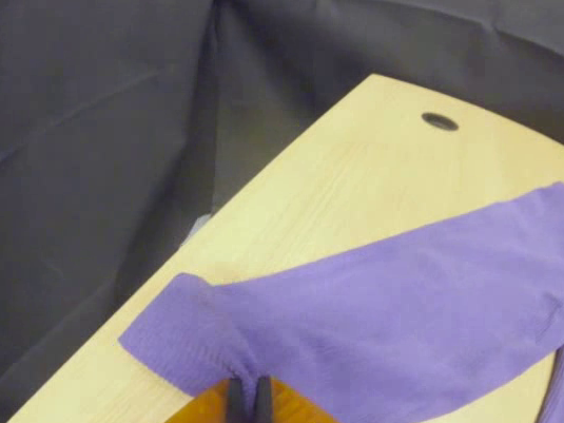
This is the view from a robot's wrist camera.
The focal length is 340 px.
Q1. How far does the camera sit from the spot at pixel <10, 212>?
1) 1011 millimeters
2) 522 millimeters
A1. 2) 522 millimeters

Q2. Not the pixel distance, the real one: how far is the spot at pixel <10, 212> from the garment at <417, 311>?
1) 338 millimeters
2) 159 millimeters
3) 75 millimeters
4) 720 millimeters
A2. 4) 720 millimeters

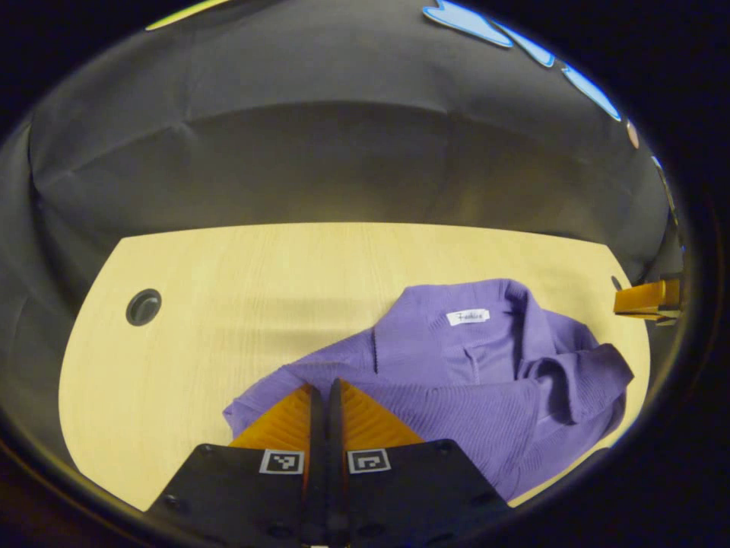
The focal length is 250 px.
Q3. How far does the camera sit from the spot at pixel <461, 275>?
1) 326 millimeters
2) 533 millimeters
3) 199 millimeters
A3. 1) 326 millimeters

Q4. Not the pixel distance, the real one: how far is the spot at pixel <461, 275> from the spot at pixel <271, 109>?
1) 753 millimeters
2) 241 millimeters
3) 515 millimeters
4) 352 millimeters
A4. 4) 352 millimeters

